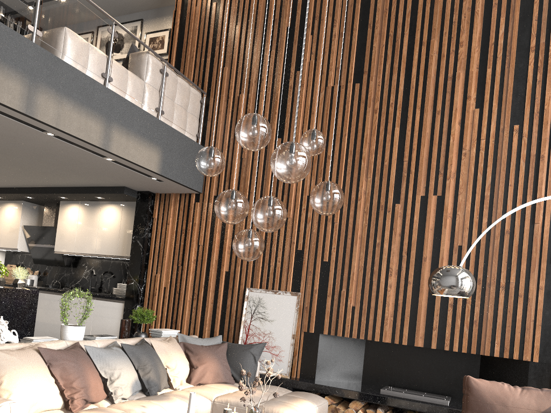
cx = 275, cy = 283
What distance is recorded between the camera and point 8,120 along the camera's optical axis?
13.4 feet

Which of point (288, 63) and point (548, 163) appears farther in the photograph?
point (288, 63)

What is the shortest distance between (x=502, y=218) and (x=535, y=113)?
199cm

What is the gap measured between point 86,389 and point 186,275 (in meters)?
2.88

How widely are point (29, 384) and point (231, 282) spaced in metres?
3.05

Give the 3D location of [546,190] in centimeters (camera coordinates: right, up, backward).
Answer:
(264, 90, -458)

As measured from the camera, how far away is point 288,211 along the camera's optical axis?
5667 millimetres

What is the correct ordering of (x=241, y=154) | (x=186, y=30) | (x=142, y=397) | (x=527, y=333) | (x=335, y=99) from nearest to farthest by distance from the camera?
(x=142, y=397)
(x=527, y=333)
(x=335, y=99)
(x=241, y=154)
(x=186, y=30)

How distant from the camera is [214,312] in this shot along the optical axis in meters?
6.03

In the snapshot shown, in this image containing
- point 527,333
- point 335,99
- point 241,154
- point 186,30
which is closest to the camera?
point 527,333

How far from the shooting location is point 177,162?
572 centimetres

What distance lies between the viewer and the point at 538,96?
4.66 m

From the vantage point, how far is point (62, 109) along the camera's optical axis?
4187 mm

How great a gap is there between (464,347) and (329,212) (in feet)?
8.03

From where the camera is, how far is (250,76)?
6.08 meters

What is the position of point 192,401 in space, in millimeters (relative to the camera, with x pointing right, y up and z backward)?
(-478, -688, -2726)

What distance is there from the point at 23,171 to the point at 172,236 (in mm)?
2050

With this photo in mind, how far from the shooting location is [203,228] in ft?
20.2

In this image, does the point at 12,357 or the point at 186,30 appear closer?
the point at 12,357

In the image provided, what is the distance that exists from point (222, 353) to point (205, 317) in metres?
0.98

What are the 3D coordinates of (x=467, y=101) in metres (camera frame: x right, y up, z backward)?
(2.01, 1.90, -4.92)

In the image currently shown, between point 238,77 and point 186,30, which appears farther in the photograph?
point 186,30

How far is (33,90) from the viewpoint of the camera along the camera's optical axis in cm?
392
